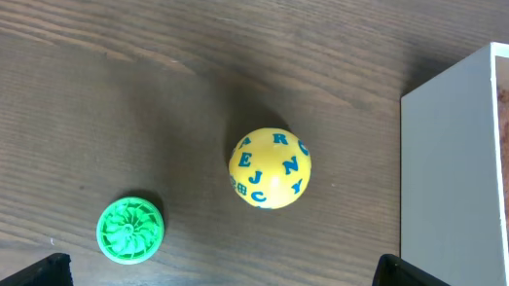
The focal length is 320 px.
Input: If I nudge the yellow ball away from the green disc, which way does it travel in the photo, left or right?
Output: right
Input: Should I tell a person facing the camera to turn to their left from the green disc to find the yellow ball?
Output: yes
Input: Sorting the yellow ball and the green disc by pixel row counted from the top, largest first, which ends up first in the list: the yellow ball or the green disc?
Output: the green disc
